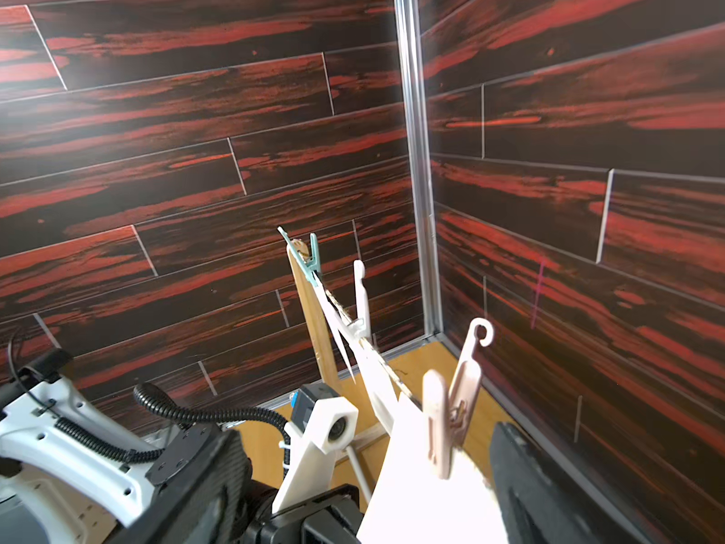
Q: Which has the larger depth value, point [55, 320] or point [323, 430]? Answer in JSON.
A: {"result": "point [55, 320]"}
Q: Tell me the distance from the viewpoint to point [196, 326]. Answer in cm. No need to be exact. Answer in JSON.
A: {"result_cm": 75}
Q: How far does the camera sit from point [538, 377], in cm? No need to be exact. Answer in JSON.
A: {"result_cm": 59}
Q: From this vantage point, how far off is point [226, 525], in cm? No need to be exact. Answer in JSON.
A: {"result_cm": 9}
